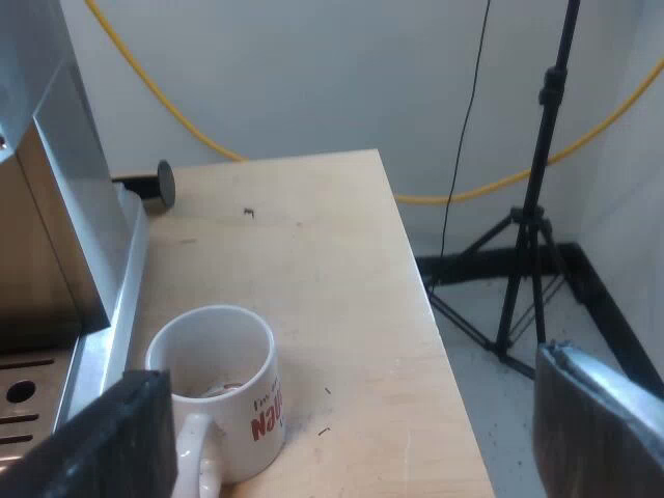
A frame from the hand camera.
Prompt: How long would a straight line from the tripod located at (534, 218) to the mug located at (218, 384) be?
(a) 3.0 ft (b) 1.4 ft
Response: (a)

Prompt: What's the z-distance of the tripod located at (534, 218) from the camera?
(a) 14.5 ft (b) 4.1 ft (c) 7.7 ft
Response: (b)

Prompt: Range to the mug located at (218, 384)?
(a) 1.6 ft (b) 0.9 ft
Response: (a)

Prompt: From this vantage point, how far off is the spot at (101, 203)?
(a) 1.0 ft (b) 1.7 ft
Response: (b)

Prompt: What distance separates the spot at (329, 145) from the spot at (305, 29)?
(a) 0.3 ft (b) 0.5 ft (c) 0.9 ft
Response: (c)

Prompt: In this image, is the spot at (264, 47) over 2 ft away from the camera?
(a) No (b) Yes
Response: (b)

